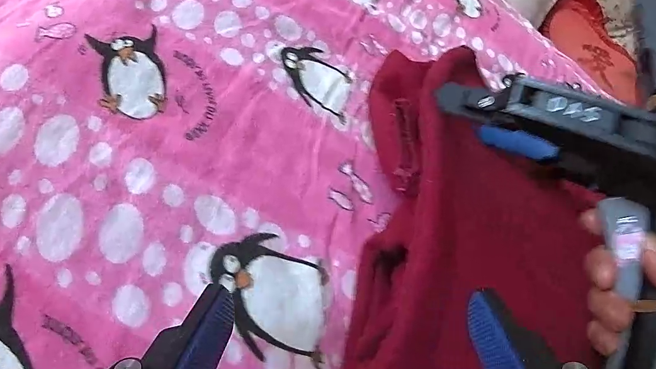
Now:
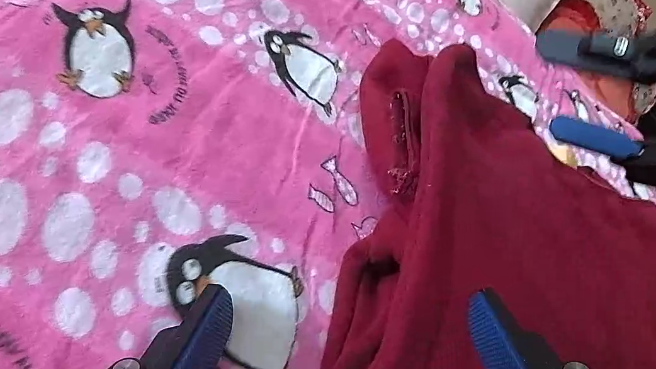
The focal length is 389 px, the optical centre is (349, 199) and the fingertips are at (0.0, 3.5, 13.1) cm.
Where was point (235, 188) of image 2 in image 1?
[264, 193]
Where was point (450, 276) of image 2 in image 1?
[457, 262]
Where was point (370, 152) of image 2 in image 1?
[380, 155]
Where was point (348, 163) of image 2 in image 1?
[362, 165]
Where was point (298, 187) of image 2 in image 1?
[319, 189]
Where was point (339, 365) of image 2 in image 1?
[361, 344]
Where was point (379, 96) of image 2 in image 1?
[385, 105]
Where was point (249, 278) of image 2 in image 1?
[280, 270]
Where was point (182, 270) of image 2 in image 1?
[223, 265]
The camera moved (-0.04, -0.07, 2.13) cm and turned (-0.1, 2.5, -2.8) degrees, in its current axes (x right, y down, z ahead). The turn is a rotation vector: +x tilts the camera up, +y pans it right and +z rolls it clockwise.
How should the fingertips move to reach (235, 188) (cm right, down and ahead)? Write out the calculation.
In image 1: (264, 193)
Lens distortion: too large to triangulate
Estimated depth ~ 14.6 cm
Right of the camera = (x - centre x) * depth / focal length = (235 - 349) * 14.6 / 389 = -4.3 cm
Down from the camera = (y - centre y) * depth / focal length = (188 - 199) * 14.6 / 389 = -0.4 cm
From the fingertips = (right, down, depth) - fingertips = (-4.3, -0.4, 14.6) - (0.0, 3.5, 13.1) = (-4.3, -3.9, 1.5) cm
Between the fingers? no
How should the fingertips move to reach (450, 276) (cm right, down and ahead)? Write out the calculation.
In image 1: (457, 262)
Lens distortion: small
Without the rotation = (457, 262) rotated by (0.1, -2.5, 2.8) degrees = (436, 265)
Shift in x = 436 - 450 = -14 px
Pixels from centre = 436 - 349 = 87 px
Depth = (focal length * move right - pixels from centre * move ahead) / shift = (389 * (-0.04) - 87 * 2.13) / (-14) = (-15.56 - 185.31) / (-14) = -200.87 / (-14) = 14.3 cm
Right of the camera ~ 3.9 cm
Down from the camera ~ 3.0 cm
From the fingertips = (right, down, depth) - fingertips = (3.9, 3.0, 14.3) - (0.0, 3.5, 13.1) = (3.9, -0.5, 1.2) cm
Between the fingers? maybe
